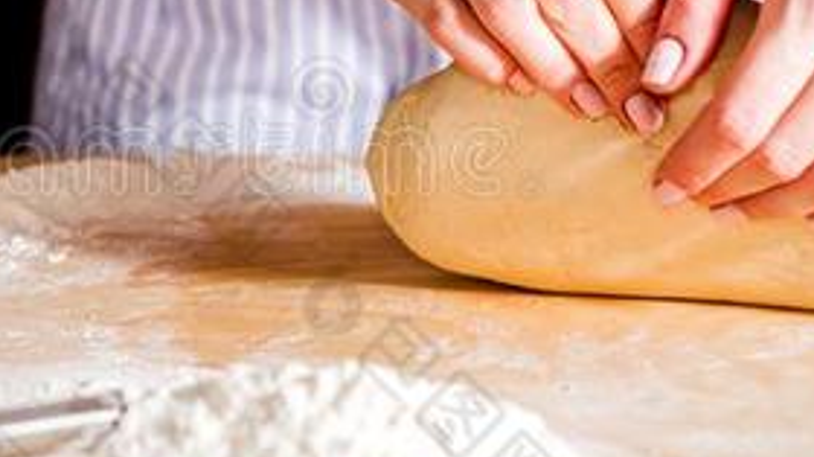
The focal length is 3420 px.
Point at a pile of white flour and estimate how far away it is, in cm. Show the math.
Pixel: (286, 432)
Edge pixels: (117, 429), (449, 449)
Apparent size = √((449 − 117)² + (449 − 429)²) = 333 px
Actual size ≈ 9.9 cm
Distance = focal length × actual size / apparent size = 3420 × 9.9 / 333 = 101.7 cm
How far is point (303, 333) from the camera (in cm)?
115.3
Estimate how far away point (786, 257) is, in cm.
117.8
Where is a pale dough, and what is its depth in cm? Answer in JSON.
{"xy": [614, 222], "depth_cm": 119.3}
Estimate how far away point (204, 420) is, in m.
1.022
